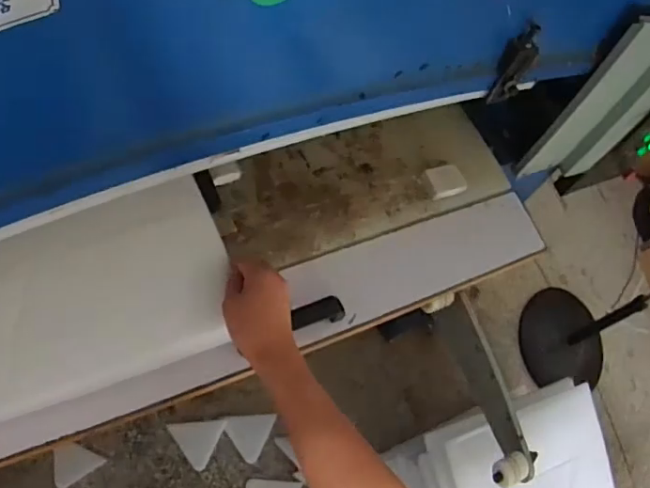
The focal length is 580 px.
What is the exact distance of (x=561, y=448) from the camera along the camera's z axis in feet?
4.320

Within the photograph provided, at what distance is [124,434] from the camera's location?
4.633 feet

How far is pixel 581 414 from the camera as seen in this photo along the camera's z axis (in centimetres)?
141.6

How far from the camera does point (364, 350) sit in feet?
5.155

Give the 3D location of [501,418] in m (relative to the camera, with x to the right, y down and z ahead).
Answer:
(0.269, 0.233, 0.792)

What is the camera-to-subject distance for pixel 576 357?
185.2 centimetres

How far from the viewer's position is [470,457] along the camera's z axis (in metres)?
1.265

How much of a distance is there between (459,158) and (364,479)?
54.3 cm

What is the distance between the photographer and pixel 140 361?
0.604 metres

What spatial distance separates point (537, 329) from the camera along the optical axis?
184.7 centimetres

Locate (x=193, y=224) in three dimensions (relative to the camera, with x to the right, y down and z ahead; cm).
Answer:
(-15.0, -2.3, 65.6)

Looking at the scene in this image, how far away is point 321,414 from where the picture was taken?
517mm

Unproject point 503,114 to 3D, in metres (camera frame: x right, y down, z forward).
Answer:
(0.325, -0.232, 0.972)
